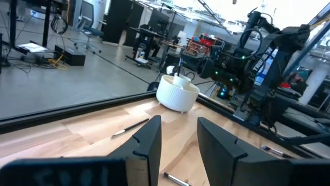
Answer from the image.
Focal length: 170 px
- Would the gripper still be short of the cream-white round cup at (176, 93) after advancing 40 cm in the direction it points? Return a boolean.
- false
